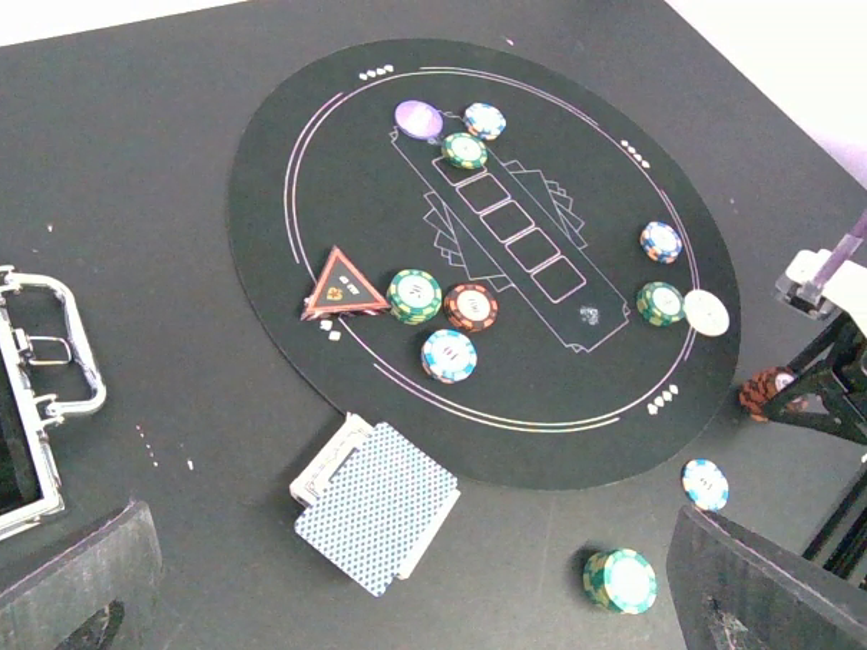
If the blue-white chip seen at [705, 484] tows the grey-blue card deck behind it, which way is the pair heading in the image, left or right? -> right
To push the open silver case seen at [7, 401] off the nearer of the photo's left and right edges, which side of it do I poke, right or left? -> right
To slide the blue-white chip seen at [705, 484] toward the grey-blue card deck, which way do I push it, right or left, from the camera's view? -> left
